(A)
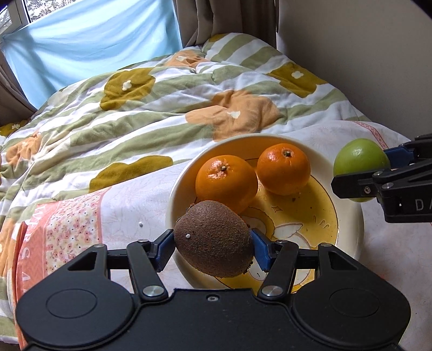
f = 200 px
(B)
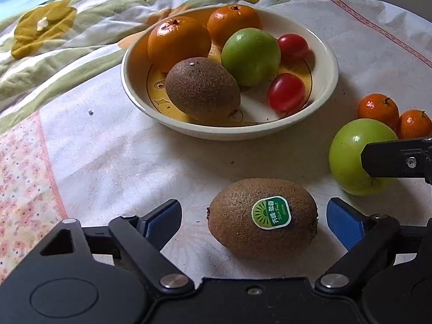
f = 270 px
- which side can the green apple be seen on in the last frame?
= right
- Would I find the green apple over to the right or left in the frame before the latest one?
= right
